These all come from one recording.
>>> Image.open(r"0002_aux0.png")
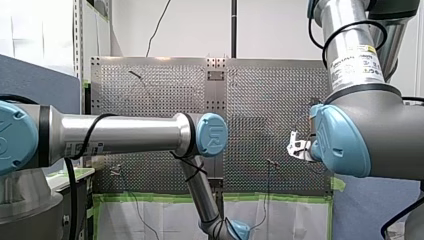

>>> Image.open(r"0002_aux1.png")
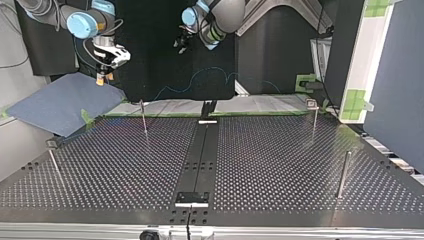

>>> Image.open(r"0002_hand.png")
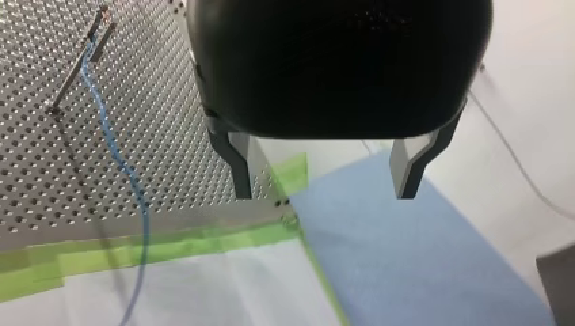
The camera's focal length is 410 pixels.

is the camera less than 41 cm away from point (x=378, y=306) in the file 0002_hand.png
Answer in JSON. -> {"value": false}
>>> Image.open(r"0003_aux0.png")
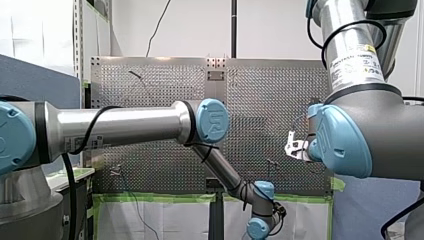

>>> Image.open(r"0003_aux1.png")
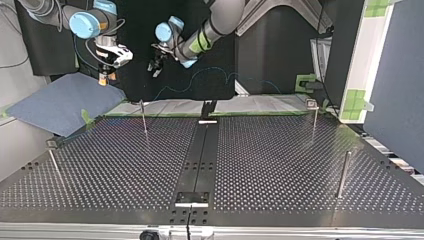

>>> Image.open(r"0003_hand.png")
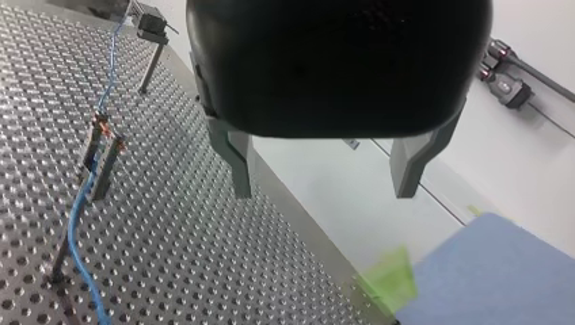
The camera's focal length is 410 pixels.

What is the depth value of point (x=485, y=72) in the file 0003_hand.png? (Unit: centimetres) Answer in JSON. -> {"value_cm": 106.1}
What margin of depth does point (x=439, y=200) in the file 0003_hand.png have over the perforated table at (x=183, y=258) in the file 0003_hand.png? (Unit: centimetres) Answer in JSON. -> {"value_cm": 53.8}
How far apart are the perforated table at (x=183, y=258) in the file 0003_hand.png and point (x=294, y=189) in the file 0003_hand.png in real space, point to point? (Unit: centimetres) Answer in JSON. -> {"value_cm": 80.3}
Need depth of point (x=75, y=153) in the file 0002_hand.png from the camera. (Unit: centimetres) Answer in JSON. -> {"value_cm": 53.9}
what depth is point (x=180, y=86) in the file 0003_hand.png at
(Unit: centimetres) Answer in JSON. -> {"value_cm": 80.3}
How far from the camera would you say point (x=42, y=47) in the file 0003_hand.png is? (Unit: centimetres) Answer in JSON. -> {"value_cm": 64.2}
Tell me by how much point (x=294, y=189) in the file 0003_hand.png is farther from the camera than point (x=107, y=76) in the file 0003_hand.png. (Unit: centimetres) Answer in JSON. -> {"value_cm": 57.2}
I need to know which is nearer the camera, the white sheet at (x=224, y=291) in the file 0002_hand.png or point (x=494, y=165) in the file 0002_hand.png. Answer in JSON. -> {"value": "white sheet at (x=224, y=291) in the file 0002_hand.png"}
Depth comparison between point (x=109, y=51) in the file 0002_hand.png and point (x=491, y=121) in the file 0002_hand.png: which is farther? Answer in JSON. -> {"value": "point (x=491, y=121) in the file 0002_hand.png"}
